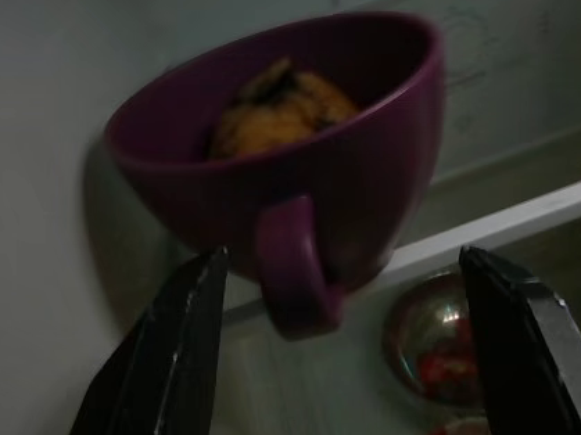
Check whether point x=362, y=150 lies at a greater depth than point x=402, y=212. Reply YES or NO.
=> NO
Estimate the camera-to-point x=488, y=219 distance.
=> I'd estimate 18.8 centimetres.
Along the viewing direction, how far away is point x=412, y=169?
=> It's 14.2 centimetres away.
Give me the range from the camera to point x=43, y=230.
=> The depth is 13.1 centimetres.
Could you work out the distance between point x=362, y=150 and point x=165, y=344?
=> That's roughly 6.6 centimetres.
